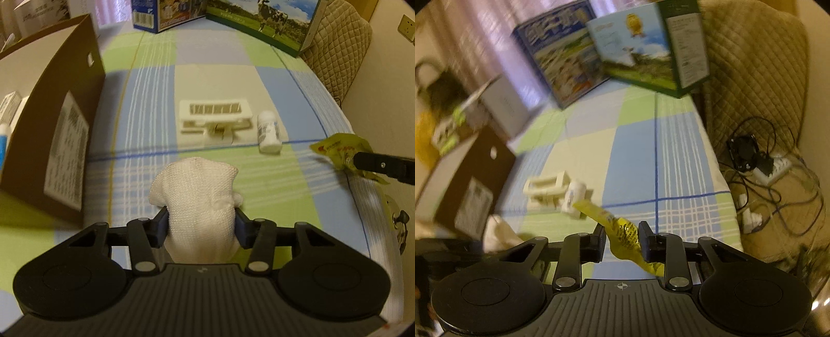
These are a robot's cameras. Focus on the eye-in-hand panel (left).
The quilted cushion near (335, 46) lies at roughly 19.1 in from the camera.
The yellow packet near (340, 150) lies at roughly 7.6 in from the camera.
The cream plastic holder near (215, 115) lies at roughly 8.4 in from the camera.
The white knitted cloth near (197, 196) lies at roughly 4.8 in from the camera.
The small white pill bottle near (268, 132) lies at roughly 8.3 in from the camera.
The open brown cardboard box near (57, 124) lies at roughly 5.0 in from the camera.
